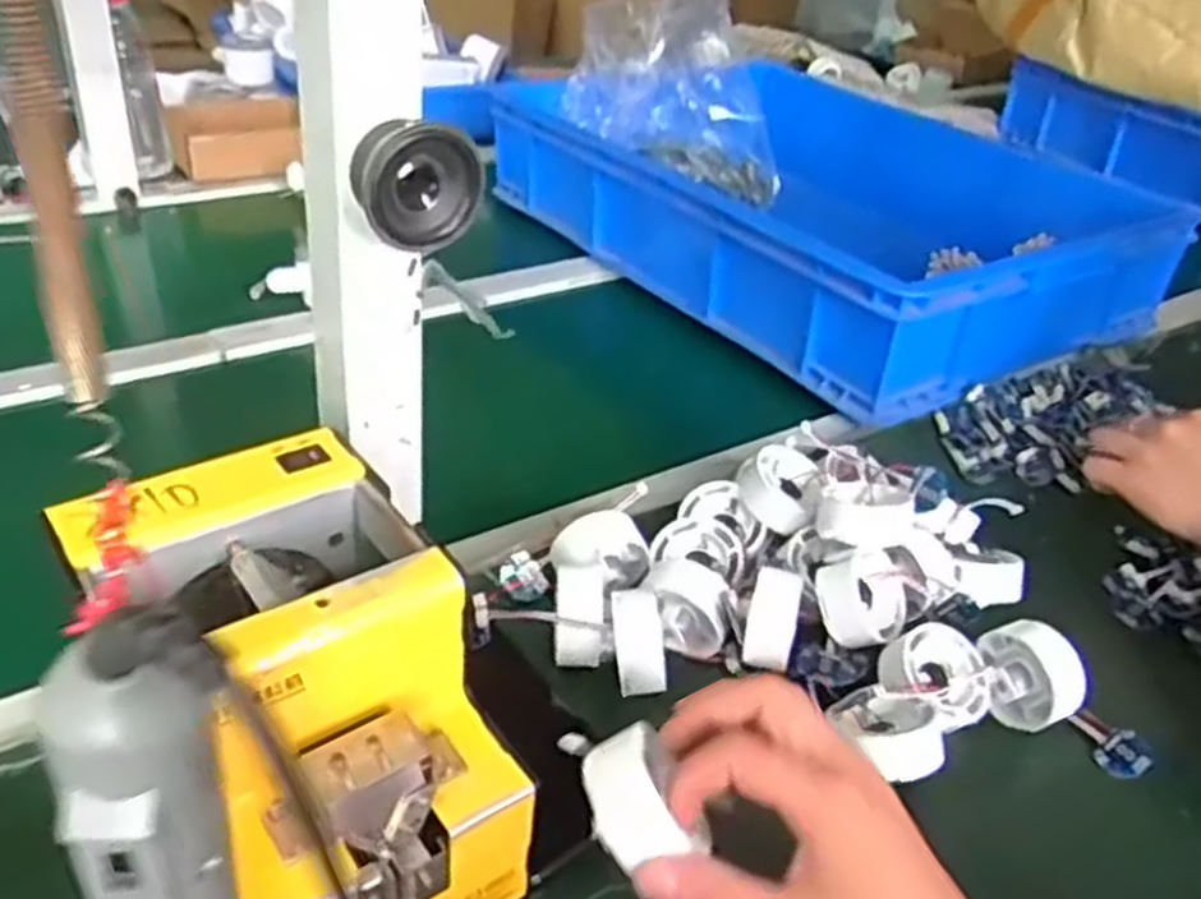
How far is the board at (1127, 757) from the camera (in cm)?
54.6
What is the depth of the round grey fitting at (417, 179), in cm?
44.5
